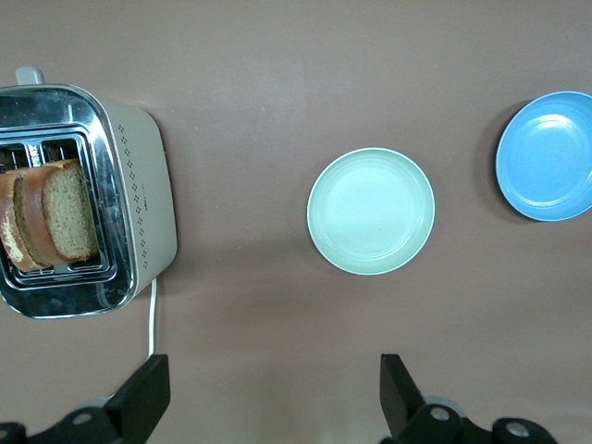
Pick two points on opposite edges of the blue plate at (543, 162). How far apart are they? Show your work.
Physical size: about 19.2 cm
Edge pixels: (543, 95), (543, 220)
Size in pixels = 220 - 95 = 125 px
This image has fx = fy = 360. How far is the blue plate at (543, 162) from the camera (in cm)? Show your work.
Distance = focal length * physical size / size in pixels = 360 * 19.2 / 125 = 55.3 cm
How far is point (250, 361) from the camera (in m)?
0.613
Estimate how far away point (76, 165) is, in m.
0.380
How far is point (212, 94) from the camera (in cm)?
53.2
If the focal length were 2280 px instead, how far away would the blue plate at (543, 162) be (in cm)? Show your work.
Distance = focal length * physical size / size in pixels = 2280 * 19.2 / 125 = 350.2 cm
